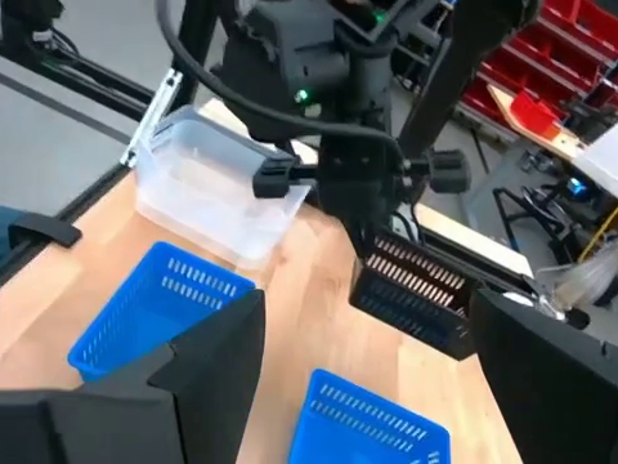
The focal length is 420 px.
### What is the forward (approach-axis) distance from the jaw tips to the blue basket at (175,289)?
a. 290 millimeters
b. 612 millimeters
a.

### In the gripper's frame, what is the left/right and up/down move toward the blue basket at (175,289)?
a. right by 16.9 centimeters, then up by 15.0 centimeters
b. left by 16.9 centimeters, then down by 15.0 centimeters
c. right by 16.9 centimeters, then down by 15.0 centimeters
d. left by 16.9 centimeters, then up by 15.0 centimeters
b.

